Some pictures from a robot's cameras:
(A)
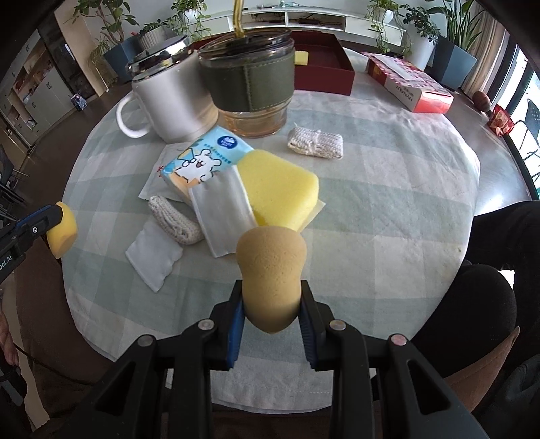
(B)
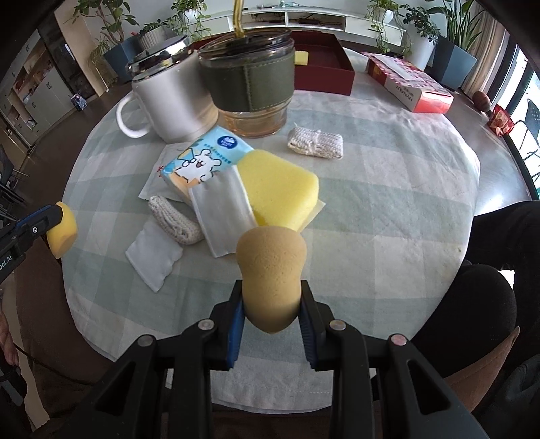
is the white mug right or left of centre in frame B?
Left.
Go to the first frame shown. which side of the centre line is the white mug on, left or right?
Left.
